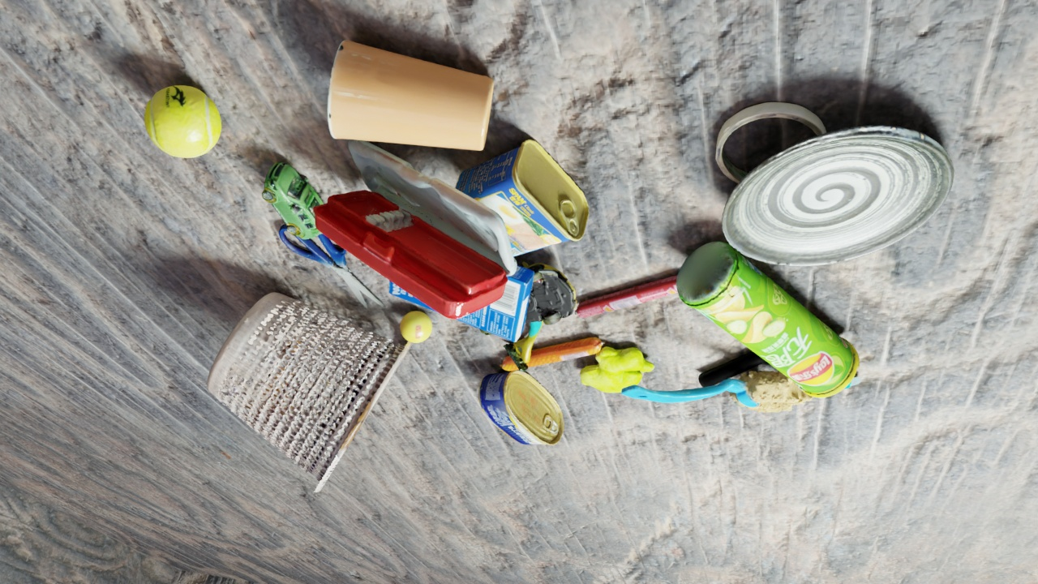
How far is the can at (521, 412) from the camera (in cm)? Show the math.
Opposite edges: (485, 376), (559, 441)
Physical size parallel to the image plane ~ 13.7 cm
Size in pixels = sqrt((559 - 485)**2 + (441 - 376)**2) = 98 px
Focal length ~ 740 px
Distance from the camera = focal length * physical size / size in pixels = 740 * 13.7 / 98 = 103.4 cm
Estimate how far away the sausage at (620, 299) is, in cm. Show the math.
Opposite edges: (576, 313), (676, 284)
Physical size parallel to the image plane ~ 11.3 cm
Size in pixels = sqrt((676 - 576)**2 + (313 - 284)**2) = 104 px
Distance from the camera = focal length * physical size / size in pixels = 740 * 11.3 / 104 = 80.4 cm
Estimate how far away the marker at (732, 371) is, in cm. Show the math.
Opposite edges: (699, 383), (758, 355)
Physical size parallel to the image plane ~ 7.6 cm
Size in pixels = sqrt((758 - 699)**2 + (383 - 355)**2) = 65 px
Distance from the camera = focal length * physical size / size in pixels = 740 * 7.6 / 65 = 86.5 cm
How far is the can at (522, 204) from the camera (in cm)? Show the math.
Opposite edges: (499, 155), (575, 241)
Physical size parallel to the image plane ~ 10.7 cm
Size in pixels = sqrt((575 - 499)**2 + (241 - 155)**2) = 115 px
Distance from the camera = focal length * physical size / size in pixels = 740 * 10.7 / 115 = 68.9 cm
